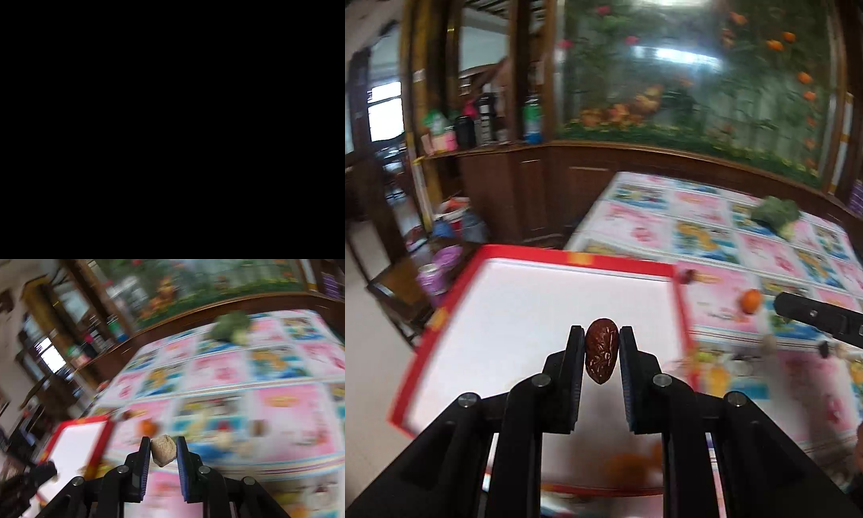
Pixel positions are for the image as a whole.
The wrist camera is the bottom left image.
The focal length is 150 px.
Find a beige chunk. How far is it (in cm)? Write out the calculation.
Position in the image: (164, 450)
Edge pixels: (159, 435), (168, 464)
Apparent span = √((168 − 159)² + (464 − 435)²) = 30 px
Actual span ≈ 2.4 cm
Distance = focal length × actual span ÷ apparent span = 150 × 2.4 ÷ 30 = 12.0 cm
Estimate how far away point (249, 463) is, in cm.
14.9
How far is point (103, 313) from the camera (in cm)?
136.0
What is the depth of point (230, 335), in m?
0.329
